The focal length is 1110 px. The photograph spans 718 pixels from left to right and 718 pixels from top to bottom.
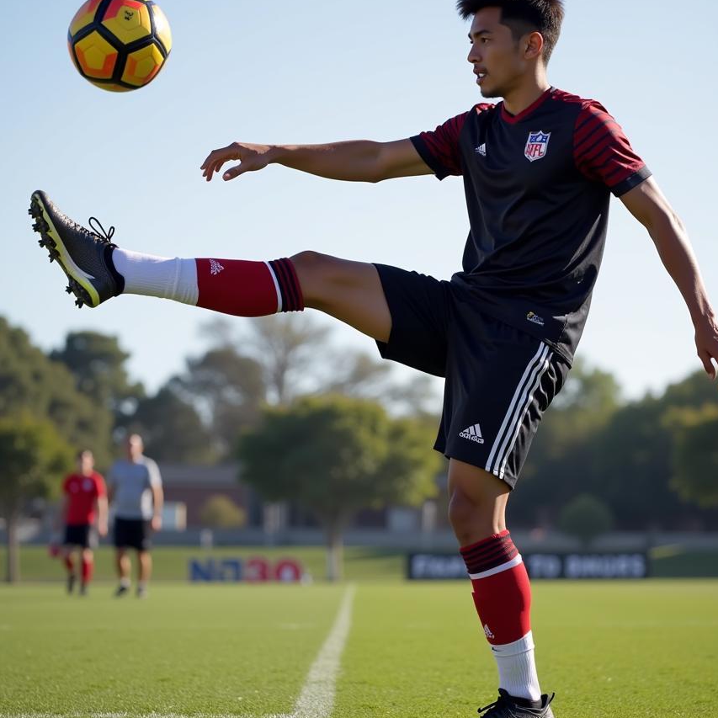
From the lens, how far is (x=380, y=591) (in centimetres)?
1908

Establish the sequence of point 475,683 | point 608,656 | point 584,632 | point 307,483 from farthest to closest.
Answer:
point 307,483, point 584,632, point 608,656, point 475,683

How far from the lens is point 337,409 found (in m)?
54.9

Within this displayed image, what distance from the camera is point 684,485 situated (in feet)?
180

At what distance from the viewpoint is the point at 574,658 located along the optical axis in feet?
21.2

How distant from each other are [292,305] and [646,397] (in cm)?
7858

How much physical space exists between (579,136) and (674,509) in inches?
2855

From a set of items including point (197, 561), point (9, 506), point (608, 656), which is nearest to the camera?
point (608, 656)

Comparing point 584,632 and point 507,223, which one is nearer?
point 507,223

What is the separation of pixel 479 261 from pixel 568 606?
985 cm

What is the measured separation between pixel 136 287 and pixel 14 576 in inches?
1551

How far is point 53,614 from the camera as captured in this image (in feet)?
35.7

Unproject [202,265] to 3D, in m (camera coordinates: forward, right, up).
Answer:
(3.89, -0.55, 0.33)

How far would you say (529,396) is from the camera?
391cm

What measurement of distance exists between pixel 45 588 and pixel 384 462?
3389 centimetres

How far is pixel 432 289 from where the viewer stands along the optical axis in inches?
160

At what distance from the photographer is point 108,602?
1354cm

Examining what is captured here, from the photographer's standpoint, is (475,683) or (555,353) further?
(475,683)

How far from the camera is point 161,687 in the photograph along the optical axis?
4.97m

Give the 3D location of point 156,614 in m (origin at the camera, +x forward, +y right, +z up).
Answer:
(10.75, -1.98, -2.50)

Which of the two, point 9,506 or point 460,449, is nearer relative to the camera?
point 460,449

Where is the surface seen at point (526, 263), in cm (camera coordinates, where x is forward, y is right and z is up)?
(396, 60, 34)

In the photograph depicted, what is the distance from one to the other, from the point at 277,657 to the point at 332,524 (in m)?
47.3
